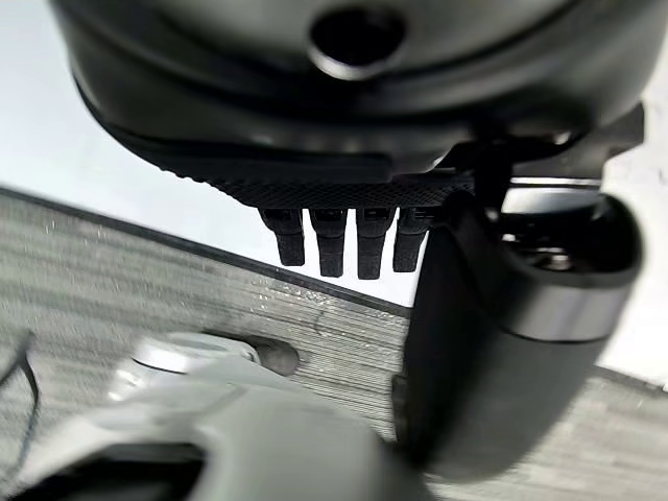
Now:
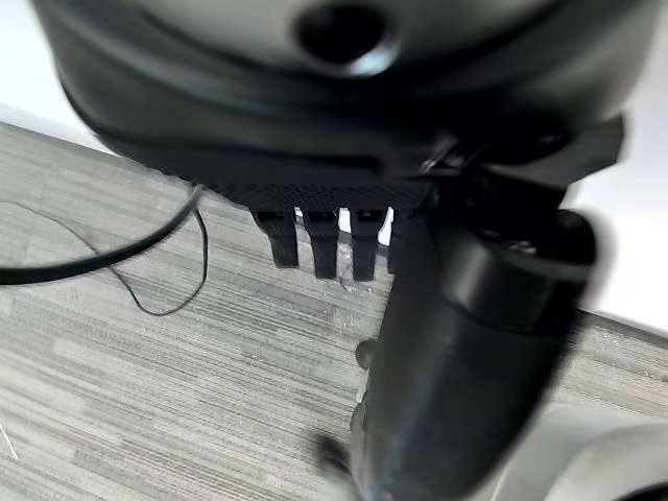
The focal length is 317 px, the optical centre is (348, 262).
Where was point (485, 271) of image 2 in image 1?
on the gripper
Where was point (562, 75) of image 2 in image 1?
on the gripper
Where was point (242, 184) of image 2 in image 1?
on the gripper
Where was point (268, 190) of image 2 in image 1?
on the gripper
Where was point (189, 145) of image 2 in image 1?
on the gripper
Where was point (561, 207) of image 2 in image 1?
on the gripper
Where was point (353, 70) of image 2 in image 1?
on the gripper
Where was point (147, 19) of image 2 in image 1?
on the gripper
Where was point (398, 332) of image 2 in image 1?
on the gripper
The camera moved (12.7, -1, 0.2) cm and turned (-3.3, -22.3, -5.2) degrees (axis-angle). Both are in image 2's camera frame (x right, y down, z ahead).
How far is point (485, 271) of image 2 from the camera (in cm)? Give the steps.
Match in image 1: it moves with the camera, so can't triangulate
Depth ≈ 5.2 cm
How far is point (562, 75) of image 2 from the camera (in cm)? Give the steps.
Match in image 1: it moves with the camera, so can't triangulate
Depth ≈ 4.4 cm
